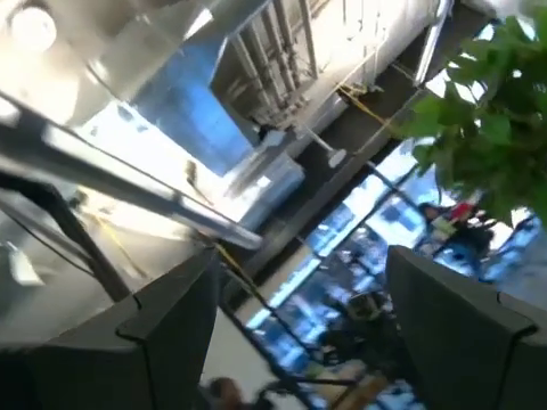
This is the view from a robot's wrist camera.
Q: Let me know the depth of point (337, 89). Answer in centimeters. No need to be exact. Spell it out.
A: four hundred forty-seven centimetres
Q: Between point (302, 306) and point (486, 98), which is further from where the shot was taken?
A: point (302, 306)
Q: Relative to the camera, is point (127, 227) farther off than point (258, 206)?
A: no
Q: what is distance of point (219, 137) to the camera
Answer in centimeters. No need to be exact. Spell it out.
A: two hundred eighty-nine centimetres
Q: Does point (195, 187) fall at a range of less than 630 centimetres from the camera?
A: yes
